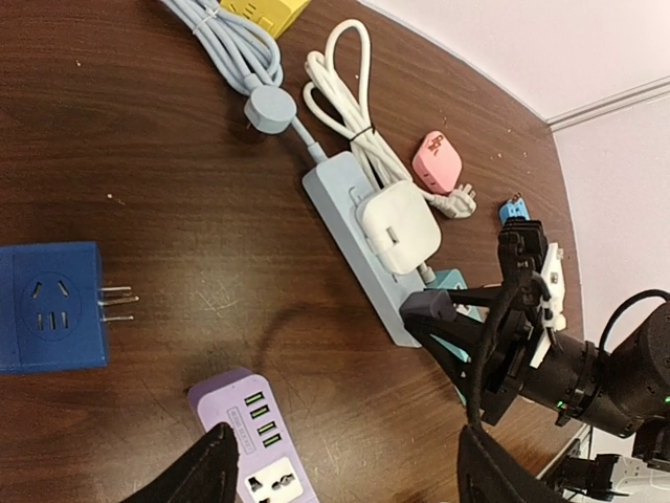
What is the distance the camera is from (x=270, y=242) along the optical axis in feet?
0.84

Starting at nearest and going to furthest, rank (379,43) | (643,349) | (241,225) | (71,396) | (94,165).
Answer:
(643,349) → (71,396) → (94,165) → (241,225) → (379,43)

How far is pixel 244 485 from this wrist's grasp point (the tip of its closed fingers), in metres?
0.14

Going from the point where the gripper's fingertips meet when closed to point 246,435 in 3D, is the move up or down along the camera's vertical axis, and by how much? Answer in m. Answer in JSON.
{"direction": "down", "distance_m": 0.053}

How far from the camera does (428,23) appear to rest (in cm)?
43.3

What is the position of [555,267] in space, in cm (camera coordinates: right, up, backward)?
(12.5, -0.3, -18.4)

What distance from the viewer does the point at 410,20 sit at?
16.53 inches

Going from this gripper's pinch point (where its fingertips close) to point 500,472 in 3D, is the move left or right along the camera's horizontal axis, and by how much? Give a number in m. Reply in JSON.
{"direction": "right", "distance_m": 0.034}

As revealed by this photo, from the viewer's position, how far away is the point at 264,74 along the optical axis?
24.4 centimetres

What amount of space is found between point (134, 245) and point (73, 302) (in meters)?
0.08

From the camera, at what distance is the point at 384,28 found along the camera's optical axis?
1.257 feet

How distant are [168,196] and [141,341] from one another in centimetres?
9.7

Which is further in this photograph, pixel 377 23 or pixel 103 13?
pixel 377 23

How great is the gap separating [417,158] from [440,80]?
17.3 centimetres

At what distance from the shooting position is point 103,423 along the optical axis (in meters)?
0.17

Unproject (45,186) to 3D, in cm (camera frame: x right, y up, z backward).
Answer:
(-19.0, 4.8, -16.5)

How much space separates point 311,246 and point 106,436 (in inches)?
8.05

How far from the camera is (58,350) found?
0.392 feet

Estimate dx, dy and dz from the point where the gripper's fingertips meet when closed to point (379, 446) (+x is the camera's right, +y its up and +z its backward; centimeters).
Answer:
(3.1, -11.3, -19.3)

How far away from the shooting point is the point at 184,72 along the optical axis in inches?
9.04

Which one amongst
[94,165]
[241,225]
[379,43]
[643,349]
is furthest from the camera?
[379,43]

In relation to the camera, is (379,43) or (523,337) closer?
(523,337)

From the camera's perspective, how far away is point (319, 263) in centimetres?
27.9

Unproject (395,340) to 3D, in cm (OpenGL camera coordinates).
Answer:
(4.5, -6.9, -30.6)

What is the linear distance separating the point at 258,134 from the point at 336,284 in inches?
5.37

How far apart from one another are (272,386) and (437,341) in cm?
13.2
